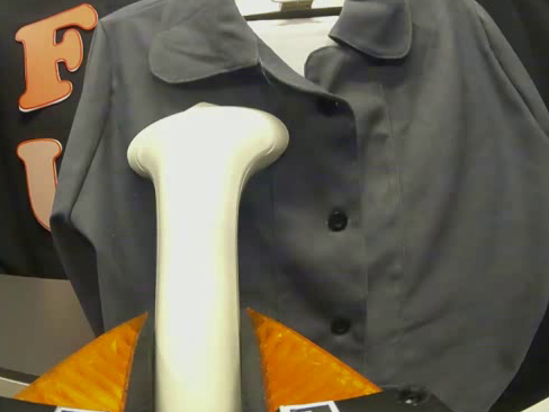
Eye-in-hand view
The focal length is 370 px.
Depth reading at the dark grey buttoned shirt at (403, 191)? Answer in metres.
0.279

What is the distance between the camera and the white garment steamer at (197, 271)? Answer in metres.
0.129

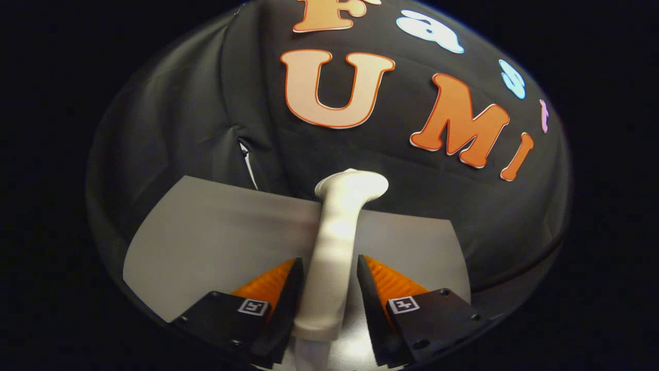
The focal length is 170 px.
Depth reading at the spot at pixel (316, 108)? Answer in metres.
0.498

What is the distance between the camera and the spot at pixel (202, 131)? Answer in metres.
0.450

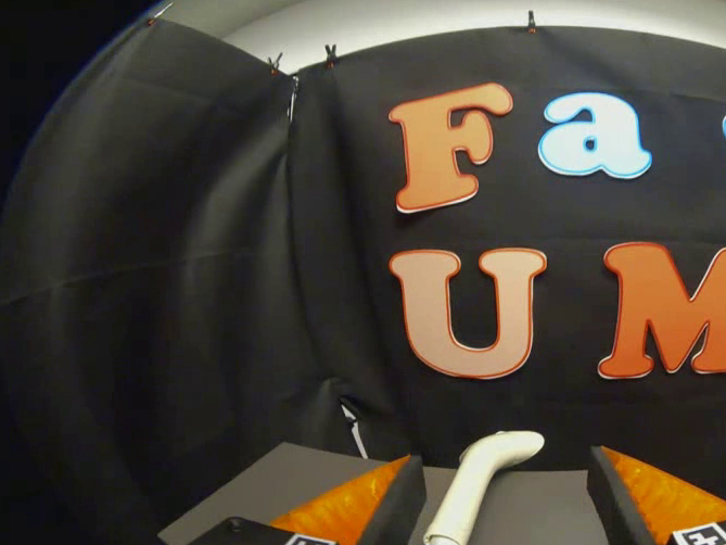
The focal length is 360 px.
Depth reading at the spot at pixel (536, 291)? Answer in metres.
0.676

What is the distance between the camera and the spot at pixel (232, 464)? Answer in metres.
0.669

